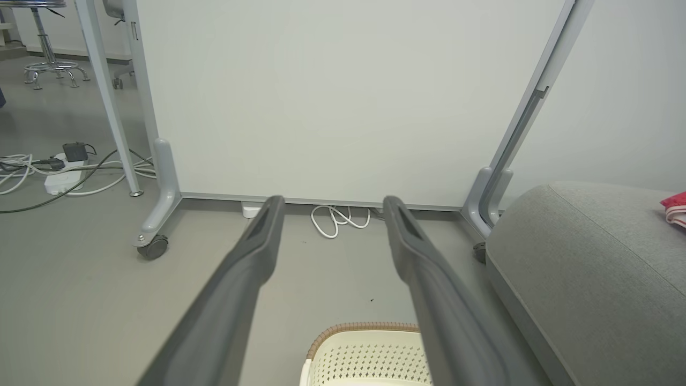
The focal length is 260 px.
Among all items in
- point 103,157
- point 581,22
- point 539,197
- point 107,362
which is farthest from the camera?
point 103,157

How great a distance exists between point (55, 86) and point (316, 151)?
2.036 meters

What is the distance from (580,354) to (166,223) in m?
0.979

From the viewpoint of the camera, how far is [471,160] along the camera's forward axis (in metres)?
0.809

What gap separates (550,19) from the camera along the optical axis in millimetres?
615

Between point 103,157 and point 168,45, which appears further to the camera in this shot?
point 103,157

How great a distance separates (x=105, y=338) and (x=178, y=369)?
65.5cm

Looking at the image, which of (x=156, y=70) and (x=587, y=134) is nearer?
(x=156, y=70)

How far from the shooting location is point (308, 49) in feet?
1.957

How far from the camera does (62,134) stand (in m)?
1.117

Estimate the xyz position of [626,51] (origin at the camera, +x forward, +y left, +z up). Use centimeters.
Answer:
(66.3, -77.2, 36.3)

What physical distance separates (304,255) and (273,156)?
11.39 inches

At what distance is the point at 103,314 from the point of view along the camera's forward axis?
0.510 meters

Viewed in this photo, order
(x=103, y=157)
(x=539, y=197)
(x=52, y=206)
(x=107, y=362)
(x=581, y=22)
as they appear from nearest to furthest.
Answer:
(x=107, y=362), (x=539, y=197), (x=581, y=22), (x=52, y=206), (x=103, y=157)

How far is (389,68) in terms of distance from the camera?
0.639m

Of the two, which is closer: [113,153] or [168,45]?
[168,45]

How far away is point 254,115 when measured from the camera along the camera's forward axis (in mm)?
664

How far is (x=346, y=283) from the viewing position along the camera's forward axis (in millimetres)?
668

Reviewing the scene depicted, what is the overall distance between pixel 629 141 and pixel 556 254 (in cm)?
71.1

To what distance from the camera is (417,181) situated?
830mm

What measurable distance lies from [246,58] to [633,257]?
2.644 ft

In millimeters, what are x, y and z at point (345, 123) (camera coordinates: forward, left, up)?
(701, -9, 166)

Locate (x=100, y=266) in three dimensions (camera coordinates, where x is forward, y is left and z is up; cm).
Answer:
(60.0, 57.9, -19.6)
